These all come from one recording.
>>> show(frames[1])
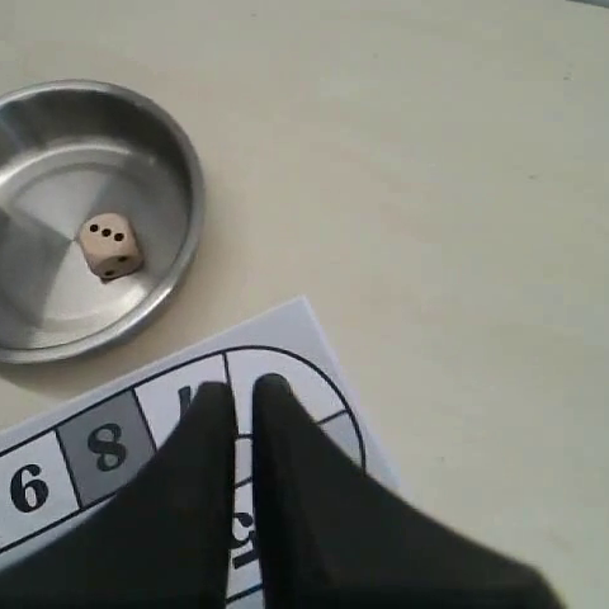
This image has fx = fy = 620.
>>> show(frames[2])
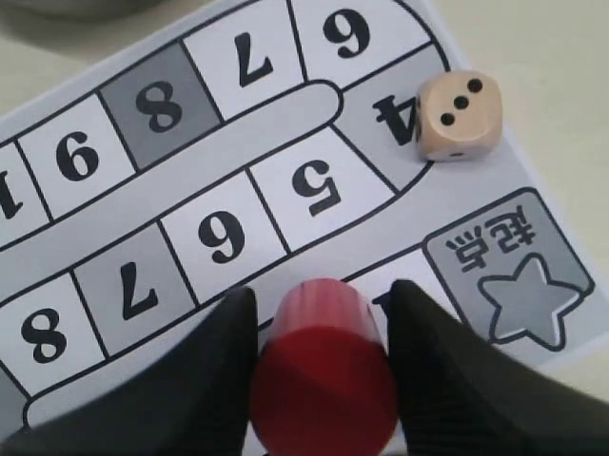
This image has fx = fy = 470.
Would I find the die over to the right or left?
Right
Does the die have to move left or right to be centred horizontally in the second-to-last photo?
Right
